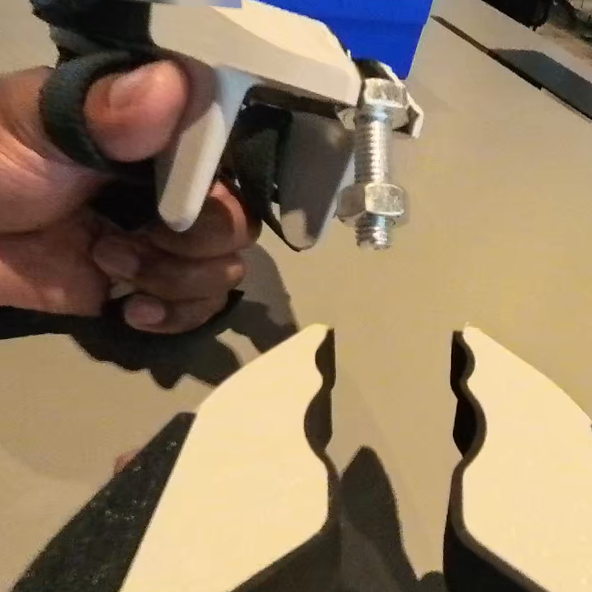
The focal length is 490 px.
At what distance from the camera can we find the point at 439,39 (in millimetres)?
654

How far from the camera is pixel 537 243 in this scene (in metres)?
0.326

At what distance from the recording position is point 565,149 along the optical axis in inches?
17.80

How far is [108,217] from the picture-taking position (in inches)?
7.75

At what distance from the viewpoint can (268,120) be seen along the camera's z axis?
0.188 m

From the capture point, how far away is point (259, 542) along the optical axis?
0.217 feet

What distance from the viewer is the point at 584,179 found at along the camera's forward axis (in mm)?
408

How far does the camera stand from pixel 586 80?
624 mm

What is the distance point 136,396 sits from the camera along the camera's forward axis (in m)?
0.214
